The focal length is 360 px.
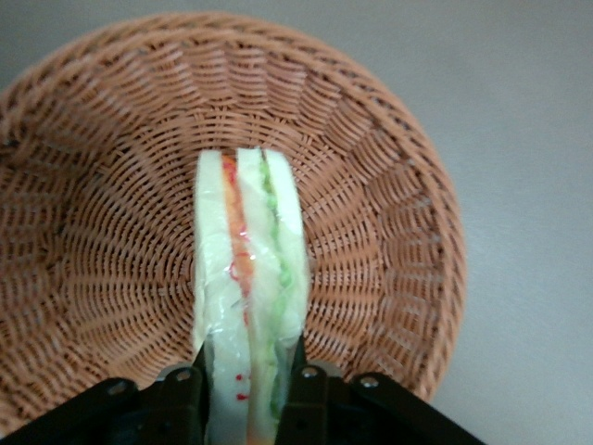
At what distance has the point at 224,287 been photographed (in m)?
0.137

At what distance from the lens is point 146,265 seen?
0.781ft

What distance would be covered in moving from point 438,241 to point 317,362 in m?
0.105

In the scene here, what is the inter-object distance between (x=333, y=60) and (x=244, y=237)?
10.8 cm

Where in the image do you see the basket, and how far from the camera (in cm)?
(389, 185), 21.8 cm

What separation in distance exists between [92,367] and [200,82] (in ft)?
0.661

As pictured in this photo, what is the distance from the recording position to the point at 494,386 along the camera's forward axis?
276 millimetres

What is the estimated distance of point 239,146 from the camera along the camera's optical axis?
9.04 inches

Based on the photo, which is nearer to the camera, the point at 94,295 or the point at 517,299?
the point at 94,295

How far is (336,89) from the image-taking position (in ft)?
0.633

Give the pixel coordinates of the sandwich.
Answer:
[246, 250]

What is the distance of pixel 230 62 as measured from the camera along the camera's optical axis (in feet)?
0.642

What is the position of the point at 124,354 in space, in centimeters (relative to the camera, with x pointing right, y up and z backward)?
(-11.9, -8.7, -24.5)

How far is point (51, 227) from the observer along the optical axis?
0.227m

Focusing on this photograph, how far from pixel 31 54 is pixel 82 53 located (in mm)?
82

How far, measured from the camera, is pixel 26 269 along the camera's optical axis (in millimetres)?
220

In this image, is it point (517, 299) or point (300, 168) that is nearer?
point (300, 168)

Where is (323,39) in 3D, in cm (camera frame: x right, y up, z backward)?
(1.6, 12.3, -23.4)

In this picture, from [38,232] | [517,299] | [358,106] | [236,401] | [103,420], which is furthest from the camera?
[517,299]
